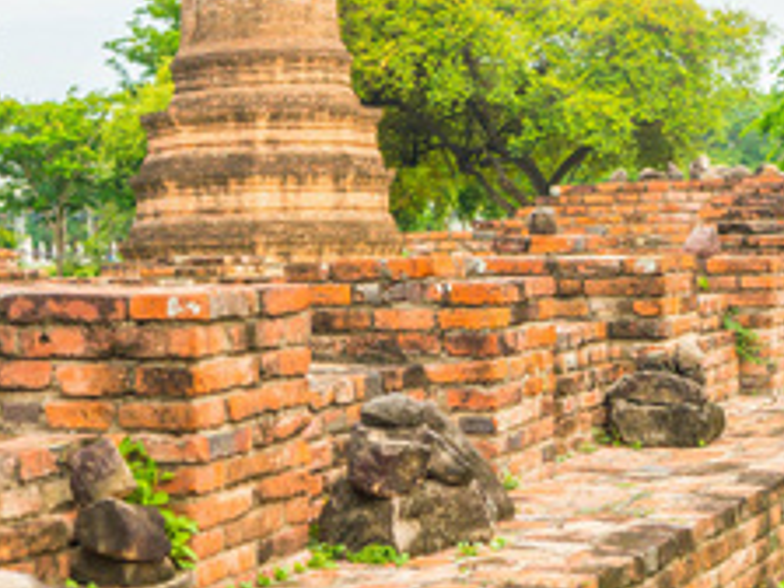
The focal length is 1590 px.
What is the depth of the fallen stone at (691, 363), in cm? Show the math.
Edge pixels: (690, 336), (695, 381)
Actual span: about 19.2 cm
Span in pixels = sqrt((695 - 690)^2 + (381 - 336)^2) = 45 px
Depth = focal length * actual span / span in pixels = 1590 * 19.2 / 45 = 678.4 cm
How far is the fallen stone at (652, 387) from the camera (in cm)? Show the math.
Edge pixels: (606, 393), (709, 394)
Actual span: about 41.7 cm
Span in pixels = sqrt((709 - 606)^2 + (394 - 393)^2) = 103 px
Depth = focal length * actual span / span in pixels = 1590 * 41.7 / 103 = 643.7 cm
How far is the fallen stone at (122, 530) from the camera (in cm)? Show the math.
Edge pixels: (74, 523), (170, 541)
Actual span: about 20.8 cm
Span in pixels = sqrt((170 - 74)^2 + (541 - 523)^2) = 98 px
Depth = focal length * actual span / span in pixels = 1590 * 20.8 / 98 = 337.5 cm
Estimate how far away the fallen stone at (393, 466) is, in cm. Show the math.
Edge pixels: (346, 462), (428, 462)
Actual span: about 22.1 cm
Span in pixels = 428 - 346 = 82 px
Depth = focal length * actual span / span in pixels = 1590 * 22.1 / 82 = 428.5 cm
